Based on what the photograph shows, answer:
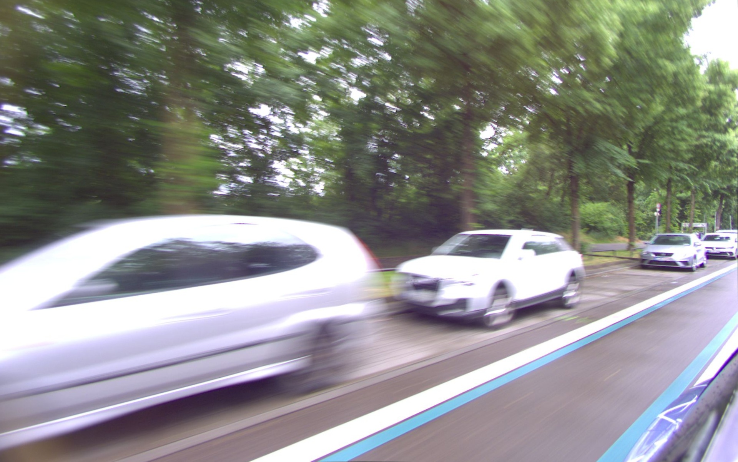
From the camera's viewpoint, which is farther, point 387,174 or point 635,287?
point 387,174

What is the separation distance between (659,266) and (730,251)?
947cm

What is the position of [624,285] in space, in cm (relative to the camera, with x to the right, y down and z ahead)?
(706, 154, 1035)

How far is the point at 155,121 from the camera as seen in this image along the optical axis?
5.84m

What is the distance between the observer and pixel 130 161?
10440 millimetres

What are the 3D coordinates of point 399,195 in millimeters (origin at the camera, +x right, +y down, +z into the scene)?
(2255, -1900, 24128)

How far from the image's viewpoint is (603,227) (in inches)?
1275

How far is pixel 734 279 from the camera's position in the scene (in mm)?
11631

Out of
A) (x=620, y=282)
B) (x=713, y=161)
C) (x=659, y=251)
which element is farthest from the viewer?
(x=713, y=161)

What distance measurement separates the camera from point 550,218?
28304mm

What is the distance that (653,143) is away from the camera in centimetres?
2037

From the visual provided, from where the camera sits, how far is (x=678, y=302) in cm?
799

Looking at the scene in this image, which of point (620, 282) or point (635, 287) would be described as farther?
point (620, 282)

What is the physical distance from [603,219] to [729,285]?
81.3 ft

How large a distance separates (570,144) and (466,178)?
21.2 feet

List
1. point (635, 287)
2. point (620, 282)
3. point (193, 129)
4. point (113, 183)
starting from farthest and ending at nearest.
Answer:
1. point (113, 183)
2. point (620, 282)
3. point (635, 287)
4. point (193, 129)

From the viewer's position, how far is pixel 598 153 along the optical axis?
15.0 m

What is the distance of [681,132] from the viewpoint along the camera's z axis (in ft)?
56.9

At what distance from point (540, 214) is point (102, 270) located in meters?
26.5

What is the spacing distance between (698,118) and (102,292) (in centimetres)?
2303

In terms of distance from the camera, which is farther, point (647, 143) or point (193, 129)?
point (647, 143)

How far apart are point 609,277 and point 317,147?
585 inches

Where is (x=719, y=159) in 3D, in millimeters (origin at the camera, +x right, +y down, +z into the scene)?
(24441, -4402, 26238)
